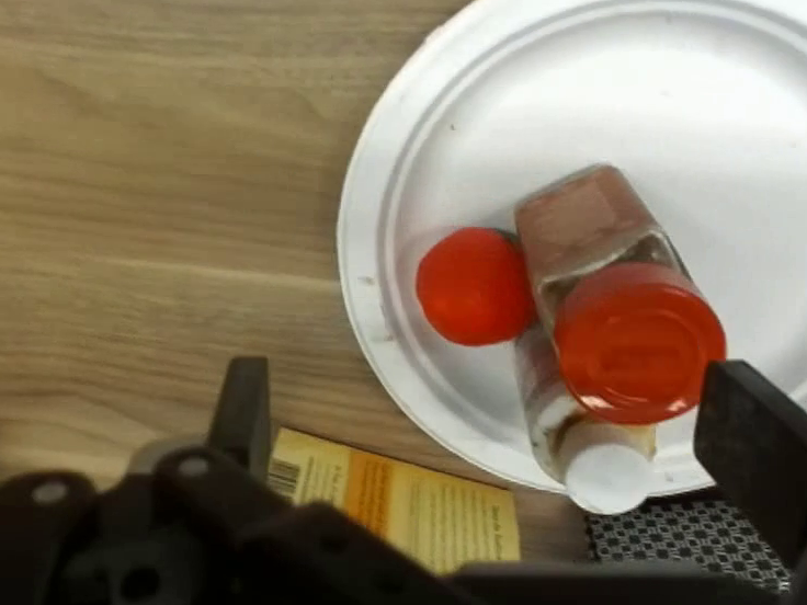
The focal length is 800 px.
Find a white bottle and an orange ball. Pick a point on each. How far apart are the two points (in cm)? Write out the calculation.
White bottle: pixel (591, 453), depth ≈ 24.8 cm
Orange ball: pixel (469, 280), depth ≈ 28.9 cm
Offset in the image plane ≈ 6.2 cm
Depth offset = 28.9 - 24.8 = 4.1 cm
Total distance = sqrt(offset in the image plane^2 + depth offset^2) = sqrt(6.2^2 + 4.1^2) = 7.4 cm
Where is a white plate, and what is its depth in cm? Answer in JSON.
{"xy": [689, 60], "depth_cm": 28.4}
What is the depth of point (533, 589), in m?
0.09
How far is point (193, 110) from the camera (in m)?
0.32
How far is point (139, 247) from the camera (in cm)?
34.4
